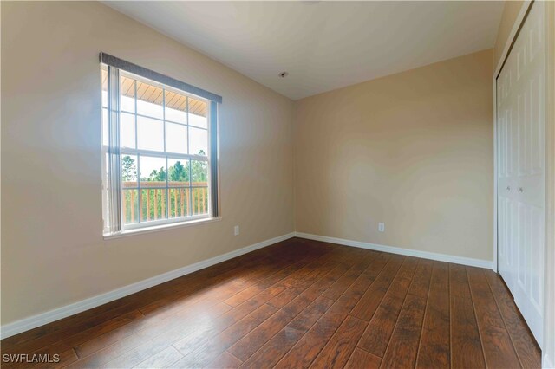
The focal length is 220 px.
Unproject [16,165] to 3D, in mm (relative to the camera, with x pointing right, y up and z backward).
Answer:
(-1795, 128, -1528)

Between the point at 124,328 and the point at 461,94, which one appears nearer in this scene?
the point at 124,328

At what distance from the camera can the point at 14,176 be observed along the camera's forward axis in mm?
1518

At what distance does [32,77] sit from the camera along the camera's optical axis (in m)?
1.59

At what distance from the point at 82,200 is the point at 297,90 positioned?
10.6 ft

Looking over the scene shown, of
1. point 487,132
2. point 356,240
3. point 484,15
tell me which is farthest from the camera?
point 356,240

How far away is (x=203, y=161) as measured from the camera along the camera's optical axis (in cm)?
280

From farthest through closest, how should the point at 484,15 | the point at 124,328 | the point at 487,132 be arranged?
the point at 487,132 > the point at 484,15 > the point at 124,328

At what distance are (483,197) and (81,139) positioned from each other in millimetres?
4098

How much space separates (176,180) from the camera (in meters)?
2.54

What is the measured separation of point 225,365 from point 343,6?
9.24 ft

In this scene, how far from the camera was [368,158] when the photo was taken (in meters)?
3.37

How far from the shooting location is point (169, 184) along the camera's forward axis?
247 cm

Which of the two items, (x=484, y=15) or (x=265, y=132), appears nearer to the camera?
(x=484, y=15)

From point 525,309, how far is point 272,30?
3.13 metres

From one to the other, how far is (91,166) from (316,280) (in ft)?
7.67

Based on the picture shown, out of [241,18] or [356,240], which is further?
[356,240]

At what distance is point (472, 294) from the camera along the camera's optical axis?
6.58 ft

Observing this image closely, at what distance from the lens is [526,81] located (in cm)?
155

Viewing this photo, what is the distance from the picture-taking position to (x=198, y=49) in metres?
2.58

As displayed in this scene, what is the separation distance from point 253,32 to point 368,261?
298 centimetres

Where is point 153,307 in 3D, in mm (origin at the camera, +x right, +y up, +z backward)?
(-1035, -1028, -1859)

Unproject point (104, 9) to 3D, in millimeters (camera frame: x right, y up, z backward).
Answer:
(-1487, 1509, -1907)
